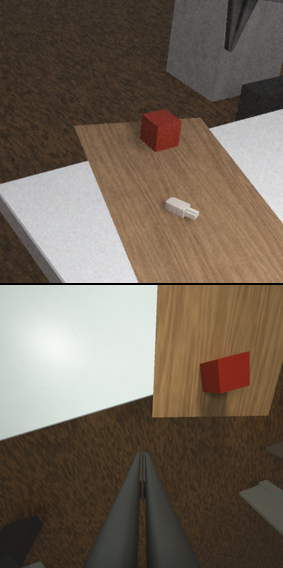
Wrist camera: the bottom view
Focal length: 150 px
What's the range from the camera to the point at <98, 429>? 1.002 metres
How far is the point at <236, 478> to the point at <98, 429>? 1.278 metres
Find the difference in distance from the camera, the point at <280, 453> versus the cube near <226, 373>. 0.957 metres
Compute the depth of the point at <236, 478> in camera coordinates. 1.312 metres
